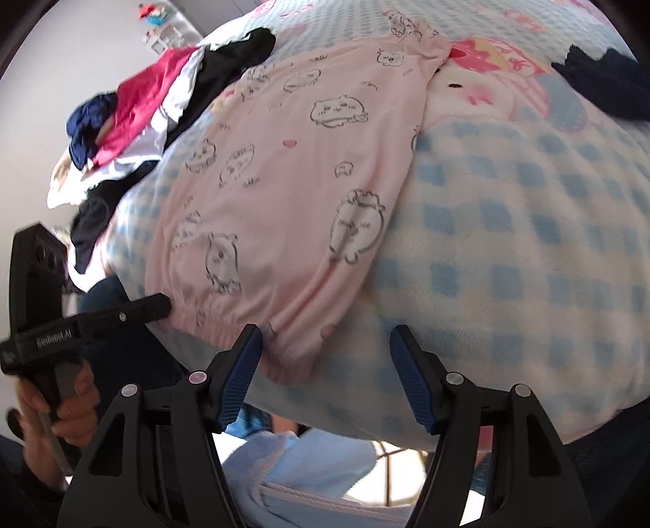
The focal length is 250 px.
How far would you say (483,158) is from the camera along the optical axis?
10.4cm

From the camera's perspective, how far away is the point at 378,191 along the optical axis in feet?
0.400

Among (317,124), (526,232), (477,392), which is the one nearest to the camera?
(477,392)

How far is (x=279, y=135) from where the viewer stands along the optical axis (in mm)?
169

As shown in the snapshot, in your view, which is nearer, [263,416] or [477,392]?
[477,392]

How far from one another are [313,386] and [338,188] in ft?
0.353

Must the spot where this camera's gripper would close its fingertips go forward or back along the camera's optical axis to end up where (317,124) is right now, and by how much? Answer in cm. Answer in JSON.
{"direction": "forward", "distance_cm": 2.8}

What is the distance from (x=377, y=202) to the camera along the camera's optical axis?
11.9 centimetres

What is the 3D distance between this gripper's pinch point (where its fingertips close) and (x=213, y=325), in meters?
0.067

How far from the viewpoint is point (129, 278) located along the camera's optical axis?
0.702 ft

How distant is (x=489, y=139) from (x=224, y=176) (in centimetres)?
19.2

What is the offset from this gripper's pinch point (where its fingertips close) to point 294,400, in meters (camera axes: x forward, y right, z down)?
(0.001, -0.017, 0.043)

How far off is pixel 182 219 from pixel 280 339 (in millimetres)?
158

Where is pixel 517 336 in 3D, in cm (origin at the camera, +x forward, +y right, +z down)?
(7.8, 8.2, 3.0)

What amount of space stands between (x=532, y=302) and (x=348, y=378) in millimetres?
94

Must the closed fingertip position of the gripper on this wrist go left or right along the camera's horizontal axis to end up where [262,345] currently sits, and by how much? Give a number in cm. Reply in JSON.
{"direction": "left", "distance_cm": 3.1}

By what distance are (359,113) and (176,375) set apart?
318mm

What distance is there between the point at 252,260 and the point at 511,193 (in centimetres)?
14.0

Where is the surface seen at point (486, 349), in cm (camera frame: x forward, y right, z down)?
(8.4, 6.9, 3.6)

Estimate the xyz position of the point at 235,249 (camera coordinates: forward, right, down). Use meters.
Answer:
(0.140, -0.051, -0.008)

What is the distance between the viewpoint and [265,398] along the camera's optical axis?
14.0 cm

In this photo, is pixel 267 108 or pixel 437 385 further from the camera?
pixel 267 108

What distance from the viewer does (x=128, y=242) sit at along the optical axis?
0.756 ft

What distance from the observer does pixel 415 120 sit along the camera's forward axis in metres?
0.136

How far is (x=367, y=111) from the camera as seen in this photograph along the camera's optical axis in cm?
15.2

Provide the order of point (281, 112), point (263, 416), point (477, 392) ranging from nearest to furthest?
point (477, 392) → point (281, 112) → point (263, 416)
